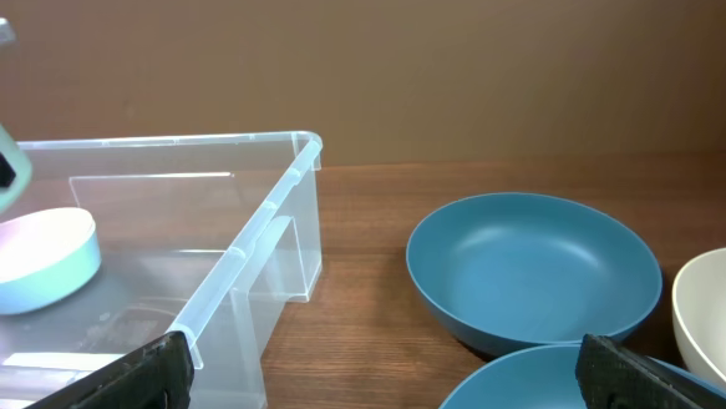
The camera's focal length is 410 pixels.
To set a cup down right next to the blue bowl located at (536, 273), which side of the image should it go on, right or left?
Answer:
right
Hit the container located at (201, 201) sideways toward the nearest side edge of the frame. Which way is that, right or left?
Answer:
left
